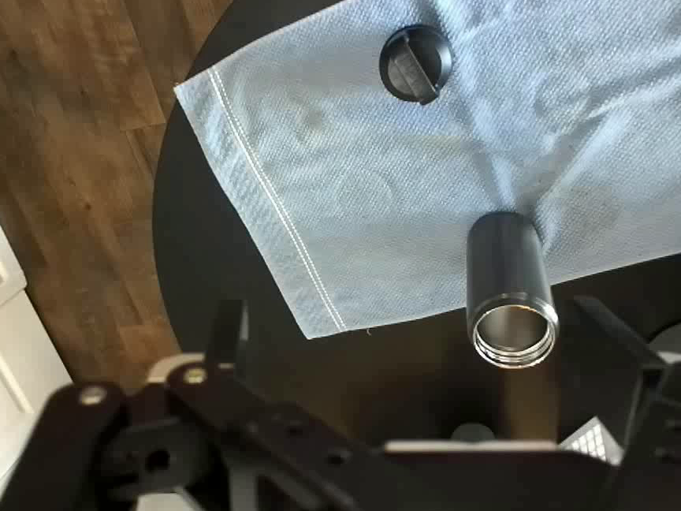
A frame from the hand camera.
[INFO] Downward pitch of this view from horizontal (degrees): 60°
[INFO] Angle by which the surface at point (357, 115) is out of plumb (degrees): 89°
